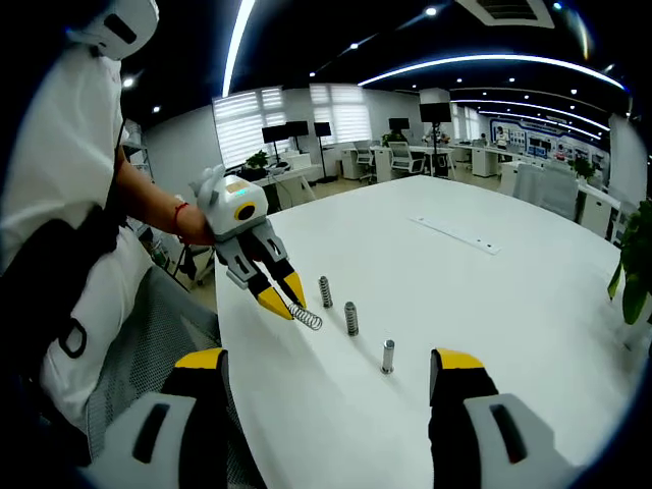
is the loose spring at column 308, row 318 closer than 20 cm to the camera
No
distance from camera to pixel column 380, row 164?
About 387.4 cm
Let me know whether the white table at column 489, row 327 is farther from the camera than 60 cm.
No
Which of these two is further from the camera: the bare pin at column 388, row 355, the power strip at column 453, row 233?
The power strip
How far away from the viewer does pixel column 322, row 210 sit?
About 82.5 cm
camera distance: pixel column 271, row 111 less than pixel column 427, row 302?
No
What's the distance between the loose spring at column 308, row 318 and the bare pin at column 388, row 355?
About 10.4 cm
